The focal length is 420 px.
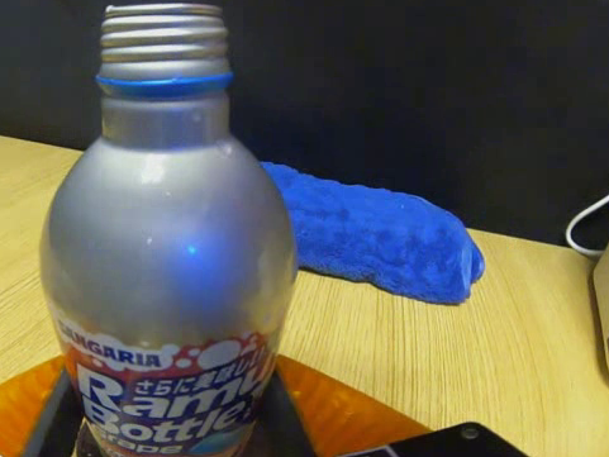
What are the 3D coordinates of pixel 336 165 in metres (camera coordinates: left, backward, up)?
(-0.035, -0.422, 0.073)

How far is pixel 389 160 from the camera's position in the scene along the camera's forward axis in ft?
1.34

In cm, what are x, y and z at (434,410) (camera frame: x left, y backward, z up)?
(-9.2, -22.6, -12.8)

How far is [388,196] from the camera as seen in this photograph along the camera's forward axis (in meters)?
0.42

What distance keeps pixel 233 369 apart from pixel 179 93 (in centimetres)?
7.1

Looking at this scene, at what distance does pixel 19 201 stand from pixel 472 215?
0.49 metres

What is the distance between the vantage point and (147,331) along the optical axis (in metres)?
0.07

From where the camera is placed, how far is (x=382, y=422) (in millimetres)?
107

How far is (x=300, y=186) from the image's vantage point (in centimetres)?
41.1

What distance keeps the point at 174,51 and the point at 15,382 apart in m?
0.12

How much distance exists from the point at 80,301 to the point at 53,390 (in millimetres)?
59

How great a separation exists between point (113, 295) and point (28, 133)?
1.843ft

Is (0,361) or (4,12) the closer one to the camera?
(0,361)

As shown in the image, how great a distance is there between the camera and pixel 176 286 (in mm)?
73

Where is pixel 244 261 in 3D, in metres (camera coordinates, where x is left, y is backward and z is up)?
(0.012, -0.081, -0.008)

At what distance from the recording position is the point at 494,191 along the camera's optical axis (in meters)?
0.41

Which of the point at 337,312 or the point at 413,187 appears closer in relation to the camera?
the point at 337,312

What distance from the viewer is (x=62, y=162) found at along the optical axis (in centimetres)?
43.5

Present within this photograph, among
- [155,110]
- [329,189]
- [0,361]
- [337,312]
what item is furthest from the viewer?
[329,189]

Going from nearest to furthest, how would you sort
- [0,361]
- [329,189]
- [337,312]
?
[0,361], [337,312], [329,189]

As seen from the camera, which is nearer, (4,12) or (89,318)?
(89,318)

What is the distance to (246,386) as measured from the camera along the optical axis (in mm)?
101

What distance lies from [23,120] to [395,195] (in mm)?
511
